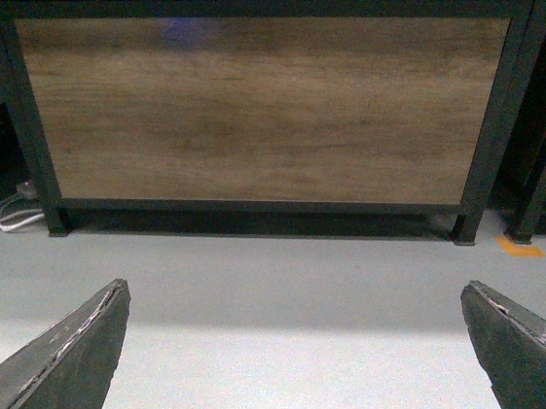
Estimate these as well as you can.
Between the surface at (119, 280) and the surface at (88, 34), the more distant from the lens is the surface at (88, 34).
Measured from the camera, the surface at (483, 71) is 80.3 cm away.
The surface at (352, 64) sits 79.6 cm from the camera.
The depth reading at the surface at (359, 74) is 80.6 cm.
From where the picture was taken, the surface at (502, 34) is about 77.0 cm away.
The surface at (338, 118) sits 85.5 cm from the camera.
